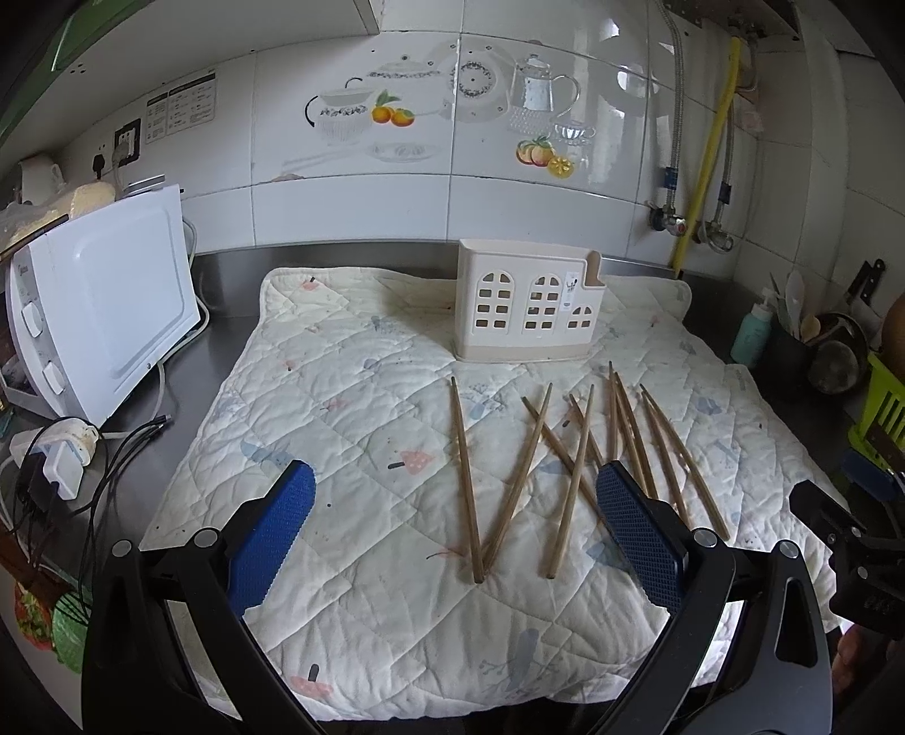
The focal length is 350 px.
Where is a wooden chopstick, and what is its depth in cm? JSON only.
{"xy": [457, 409], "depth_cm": 35.4}
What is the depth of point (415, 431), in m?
0.325
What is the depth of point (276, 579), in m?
0.183
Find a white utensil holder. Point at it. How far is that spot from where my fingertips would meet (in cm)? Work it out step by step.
Where the fingertips would meet: at (455, 456), depth ≈ 13.1 cm
White utensil holder: at (526, 299), depth ≈ 40.3 cm
Ahead = object depth − fingertip depth = 40.3 − 13.1 = 27.2 cm
Right of the fingertips ≈ 8.3 cm
Down from the fingertips ≈ -11.3 cm
Total distance = √(ahead² + right² + down²) = √(27.2² + 8.3² + (-11.3)²) = 30.6 cm
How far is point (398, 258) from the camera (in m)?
0.523
